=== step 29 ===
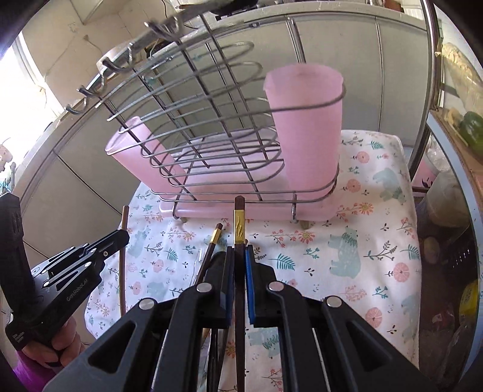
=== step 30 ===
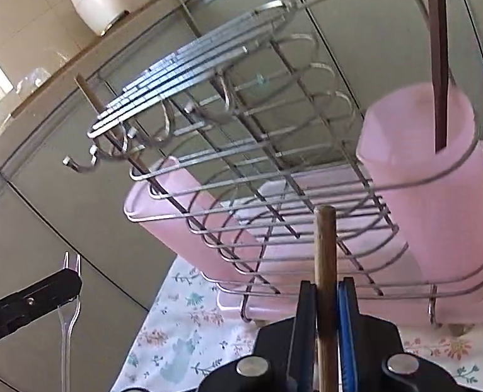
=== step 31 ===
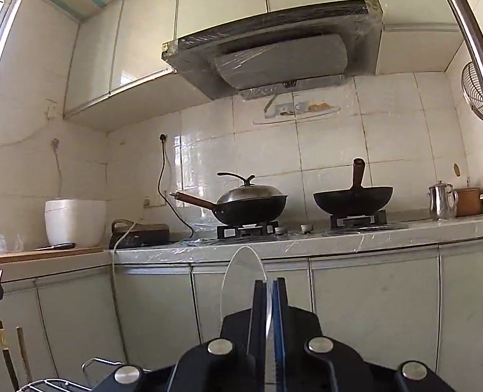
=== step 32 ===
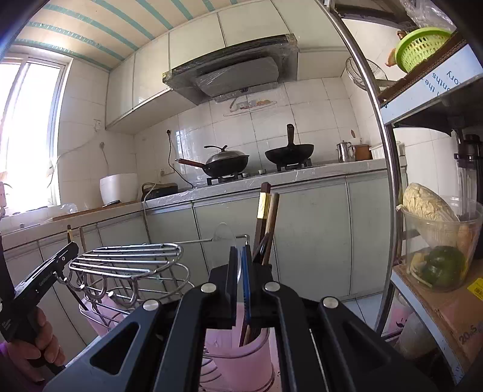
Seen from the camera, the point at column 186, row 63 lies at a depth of eighty-nine centimetres.
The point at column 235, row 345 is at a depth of twelve centimetres.
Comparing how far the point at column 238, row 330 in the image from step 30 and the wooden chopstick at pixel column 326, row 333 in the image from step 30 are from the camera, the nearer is the wooden chopstick at pixel column 326, row 333 in the image from step 30.
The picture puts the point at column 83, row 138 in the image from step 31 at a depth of one hundred sixty-five centimetres.
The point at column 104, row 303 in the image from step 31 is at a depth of one hundred one centimetres.
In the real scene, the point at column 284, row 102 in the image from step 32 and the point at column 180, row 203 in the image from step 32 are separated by one hundred eight centimetres, point to point.
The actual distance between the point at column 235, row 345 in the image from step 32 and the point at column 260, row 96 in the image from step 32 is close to one hundred fifty-five centimetres.
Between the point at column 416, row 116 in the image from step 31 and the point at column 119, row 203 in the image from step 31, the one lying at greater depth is the point at column 119, row 203 in the image from step 31.
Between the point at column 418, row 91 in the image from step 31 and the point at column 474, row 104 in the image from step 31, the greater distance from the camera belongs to the point at column 418, row 91 in the image from step 31.
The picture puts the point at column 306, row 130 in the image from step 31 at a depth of one hundred forty-two centimetres.
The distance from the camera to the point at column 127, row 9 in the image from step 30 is one hundred sixteen centimetres.
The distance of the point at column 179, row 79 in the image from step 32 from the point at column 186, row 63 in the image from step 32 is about thirteen centimetres.
